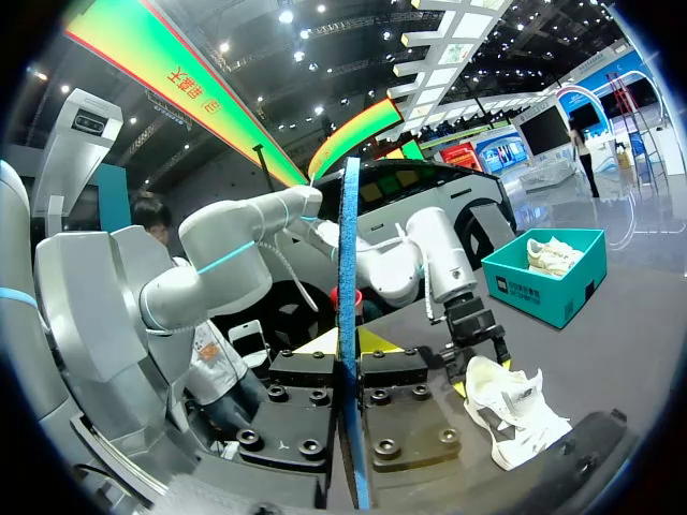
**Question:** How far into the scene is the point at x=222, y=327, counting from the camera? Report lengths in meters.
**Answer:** About 2.408 m.

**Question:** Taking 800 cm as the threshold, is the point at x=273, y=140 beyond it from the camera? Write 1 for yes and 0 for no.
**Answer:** 0

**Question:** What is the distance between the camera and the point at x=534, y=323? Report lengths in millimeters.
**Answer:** About 427 mm.

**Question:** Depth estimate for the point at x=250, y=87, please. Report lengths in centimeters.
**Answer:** About 432.0 cm.

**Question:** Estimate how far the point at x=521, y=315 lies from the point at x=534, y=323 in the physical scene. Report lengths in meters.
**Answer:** About 0.063 m.

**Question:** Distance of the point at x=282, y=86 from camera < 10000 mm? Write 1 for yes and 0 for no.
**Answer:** 1

